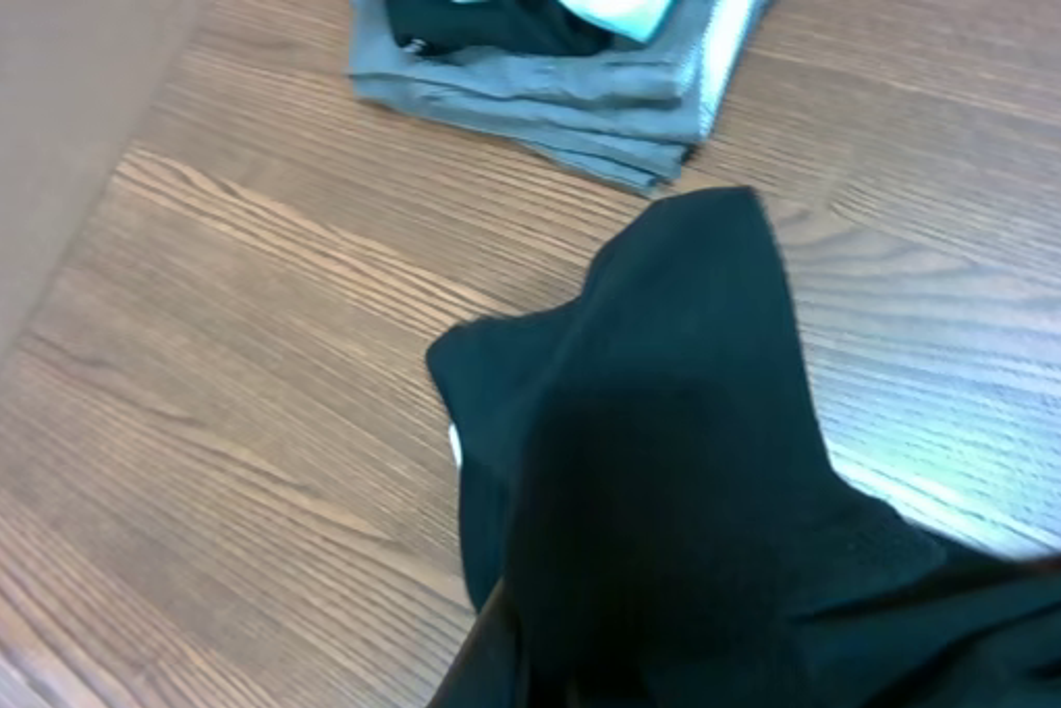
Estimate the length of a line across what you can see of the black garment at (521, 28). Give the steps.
True size ≈ 12.1 cm
Edges: (391, 28), (596, 28)
Size in pixels = 596 - 391 = 205 px
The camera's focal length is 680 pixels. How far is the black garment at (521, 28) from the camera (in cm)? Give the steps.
Depth = focal length * true size / size in pixels = 680 * 12.1 / 205 = 40.1 cm
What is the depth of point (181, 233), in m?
0.51
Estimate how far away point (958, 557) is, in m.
0.33
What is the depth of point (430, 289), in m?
0.44
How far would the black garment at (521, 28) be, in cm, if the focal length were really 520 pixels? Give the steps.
Depth = focal length * true size / size in pixels = 520 * 12.1 / 205 = 30.7 cm
